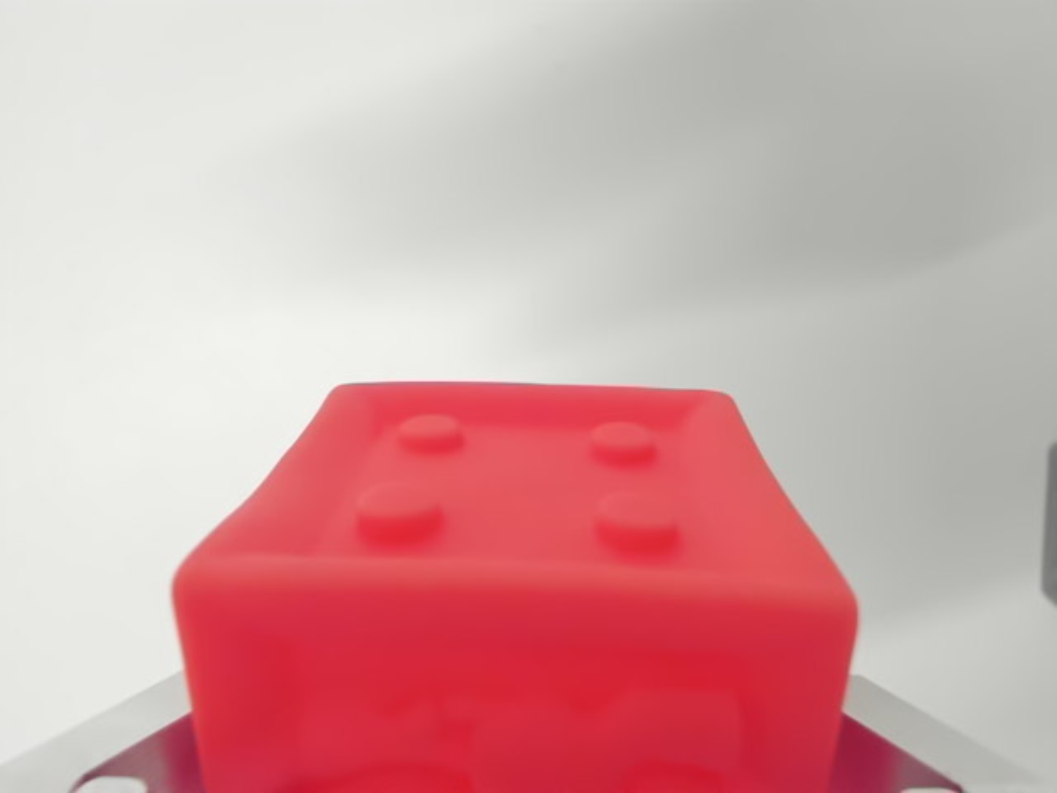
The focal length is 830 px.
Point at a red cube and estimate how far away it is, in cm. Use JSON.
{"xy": [483, 587], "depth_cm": 6.8}
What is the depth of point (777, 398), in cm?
26.1
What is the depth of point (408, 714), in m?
0.072
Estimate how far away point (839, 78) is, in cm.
23.3
